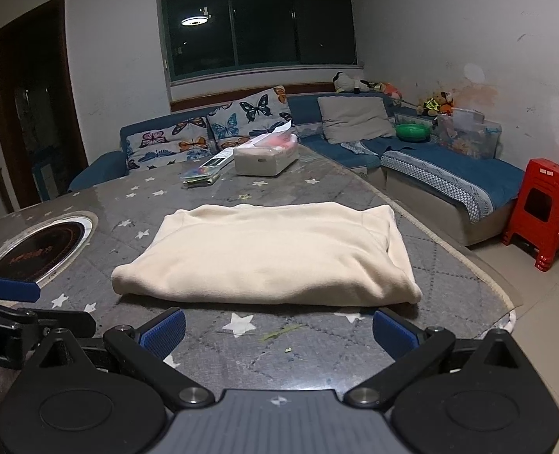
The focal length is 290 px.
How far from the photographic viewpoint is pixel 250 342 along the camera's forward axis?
20.0 centimetres

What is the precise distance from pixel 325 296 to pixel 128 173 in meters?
1.918

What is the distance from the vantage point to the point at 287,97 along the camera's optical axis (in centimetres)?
215.8

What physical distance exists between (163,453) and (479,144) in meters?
2.050

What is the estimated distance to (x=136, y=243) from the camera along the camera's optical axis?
13.89 inches

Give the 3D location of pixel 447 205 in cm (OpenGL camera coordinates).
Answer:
(86.0, 11.6, -129.8)

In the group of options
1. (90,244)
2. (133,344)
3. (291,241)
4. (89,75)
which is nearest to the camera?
(133,344)

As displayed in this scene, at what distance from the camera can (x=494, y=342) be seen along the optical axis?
2.55 inches

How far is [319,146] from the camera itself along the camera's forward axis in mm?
2028

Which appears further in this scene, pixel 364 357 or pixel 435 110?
pixel 435 110

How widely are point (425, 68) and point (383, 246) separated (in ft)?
8.264

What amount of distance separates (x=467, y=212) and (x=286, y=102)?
4.957 feet

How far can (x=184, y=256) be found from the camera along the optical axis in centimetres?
26.5

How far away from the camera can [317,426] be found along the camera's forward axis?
4.5 cm

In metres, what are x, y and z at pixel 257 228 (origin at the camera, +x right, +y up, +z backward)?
(-0.023, -0.002, -0.307)

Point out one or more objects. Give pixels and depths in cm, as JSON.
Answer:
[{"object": "tissue box", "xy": [266, 159], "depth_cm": 50.9}, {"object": "garment", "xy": [271, 257], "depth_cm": 25.2}]

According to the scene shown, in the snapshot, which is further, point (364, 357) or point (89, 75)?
point (89, 75)

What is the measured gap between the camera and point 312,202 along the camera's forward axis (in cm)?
40.7
